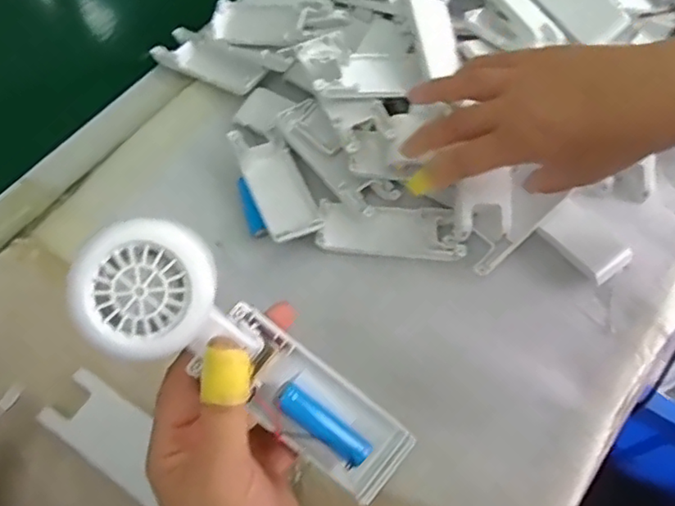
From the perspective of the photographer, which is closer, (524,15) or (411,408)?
(411,408)

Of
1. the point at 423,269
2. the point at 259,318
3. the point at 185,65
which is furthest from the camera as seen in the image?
the point at 185,65

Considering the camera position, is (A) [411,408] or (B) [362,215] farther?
(B) [362,215]

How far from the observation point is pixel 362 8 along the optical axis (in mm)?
494

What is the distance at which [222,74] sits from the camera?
0.49m

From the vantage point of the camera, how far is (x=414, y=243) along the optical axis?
0.43 metres

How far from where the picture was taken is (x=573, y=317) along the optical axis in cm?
41.3

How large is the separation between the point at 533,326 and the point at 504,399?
55mm

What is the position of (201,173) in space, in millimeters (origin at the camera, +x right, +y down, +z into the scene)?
(-108, -64, 462)

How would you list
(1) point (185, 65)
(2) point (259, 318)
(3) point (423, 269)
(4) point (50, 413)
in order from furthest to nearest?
(1) point (185, 65)
(3) point (423, 269)
(4) point (50, 413)
(2) point (259, 318)

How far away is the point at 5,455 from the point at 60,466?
3.3 cm

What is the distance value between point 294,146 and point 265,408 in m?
0.23

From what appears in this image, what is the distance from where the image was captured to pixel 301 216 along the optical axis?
0.42m

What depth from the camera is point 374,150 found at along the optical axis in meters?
0.45

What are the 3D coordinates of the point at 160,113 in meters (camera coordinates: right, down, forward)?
(-0.147, -0.115, 0.477)

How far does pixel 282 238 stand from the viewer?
1.340 feet

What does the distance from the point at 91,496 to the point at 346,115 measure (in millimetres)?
305

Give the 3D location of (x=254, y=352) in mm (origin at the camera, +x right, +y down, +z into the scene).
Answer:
(-37, 43, 258)

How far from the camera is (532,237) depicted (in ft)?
1.44

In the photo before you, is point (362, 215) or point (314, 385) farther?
point (362, 215)

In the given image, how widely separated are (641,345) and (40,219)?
0.43 metres

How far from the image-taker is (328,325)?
0.40 m

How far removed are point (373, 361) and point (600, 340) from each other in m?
0.15
